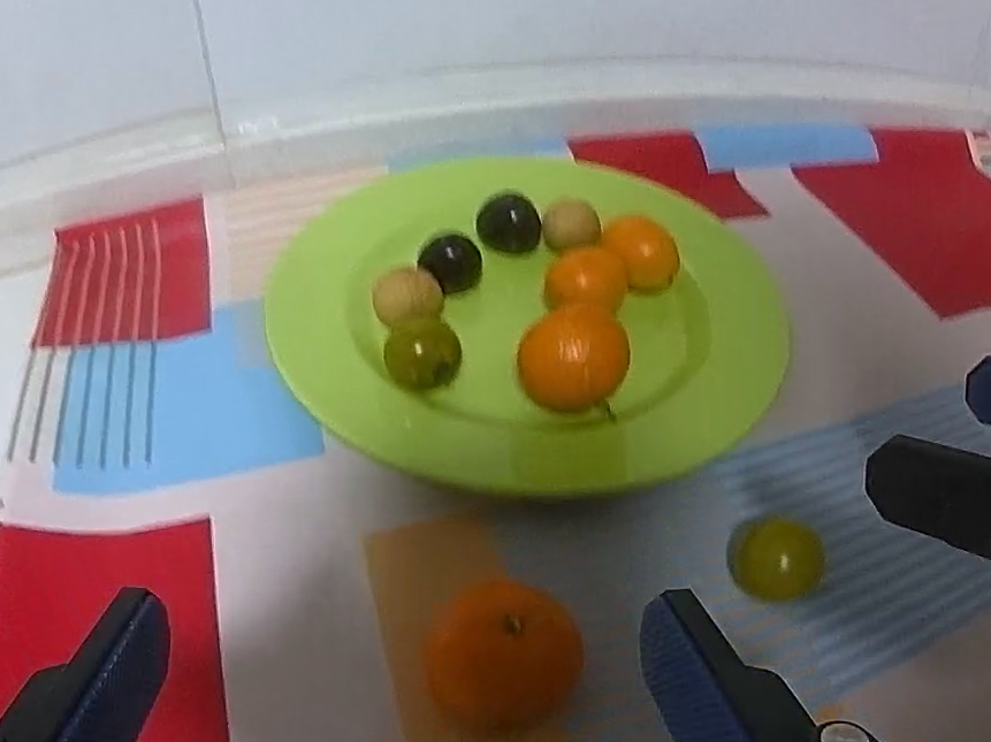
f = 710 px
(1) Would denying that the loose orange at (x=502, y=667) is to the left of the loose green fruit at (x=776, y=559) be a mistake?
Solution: yes
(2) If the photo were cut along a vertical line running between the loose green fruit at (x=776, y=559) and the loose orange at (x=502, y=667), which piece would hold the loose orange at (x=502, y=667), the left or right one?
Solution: left
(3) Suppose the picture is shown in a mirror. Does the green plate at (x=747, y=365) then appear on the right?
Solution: no
